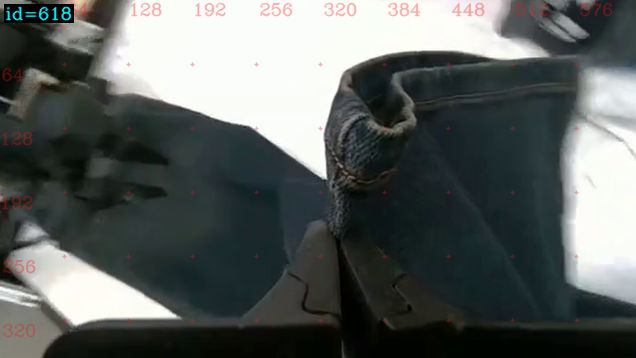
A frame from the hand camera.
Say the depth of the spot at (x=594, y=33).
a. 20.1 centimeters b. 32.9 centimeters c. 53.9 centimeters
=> b
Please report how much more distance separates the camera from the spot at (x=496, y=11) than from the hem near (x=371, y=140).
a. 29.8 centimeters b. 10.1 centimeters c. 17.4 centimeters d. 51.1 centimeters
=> a
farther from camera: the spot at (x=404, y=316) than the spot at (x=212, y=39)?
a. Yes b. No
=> b
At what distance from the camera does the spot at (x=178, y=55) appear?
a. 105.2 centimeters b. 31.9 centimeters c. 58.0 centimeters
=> c
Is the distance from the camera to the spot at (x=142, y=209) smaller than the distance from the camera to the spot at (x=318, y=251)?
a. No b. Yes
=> a
